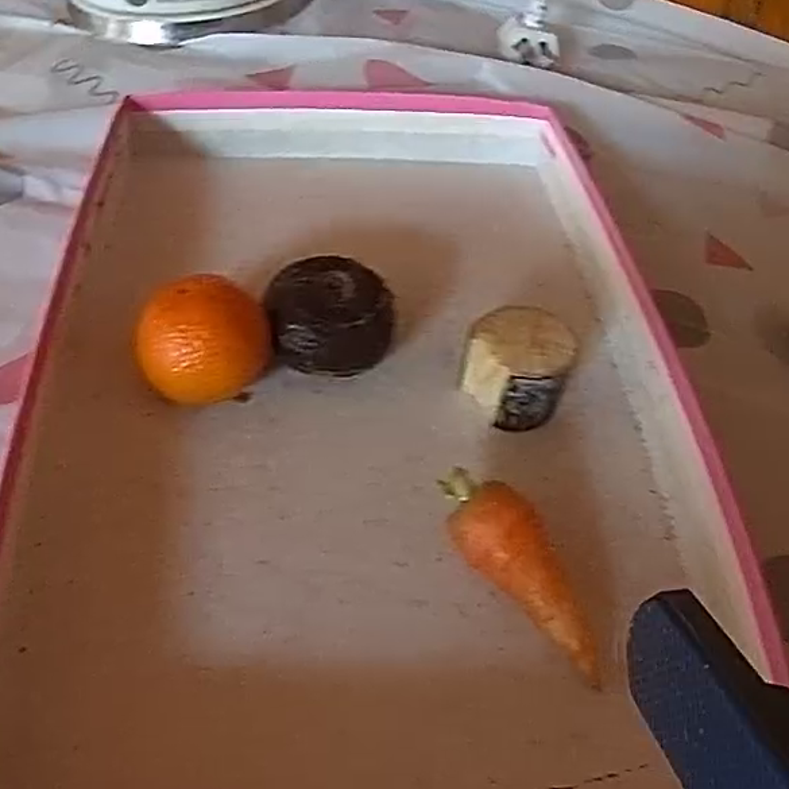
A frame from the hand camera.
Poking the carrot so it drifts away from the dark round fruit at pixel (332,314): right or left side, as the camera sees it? left
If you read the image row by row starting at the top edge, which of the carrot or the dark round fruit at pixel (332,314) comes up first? the dark round fruit
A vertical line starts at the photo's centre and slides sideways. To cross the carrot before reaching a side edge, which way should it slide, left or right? right
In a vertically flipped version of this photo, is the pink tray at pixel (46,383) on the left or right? left
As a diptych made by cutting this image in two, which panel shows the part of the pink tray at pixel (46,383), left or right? left
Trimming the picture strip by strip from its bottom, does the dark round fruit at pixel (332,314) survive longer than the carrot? yes
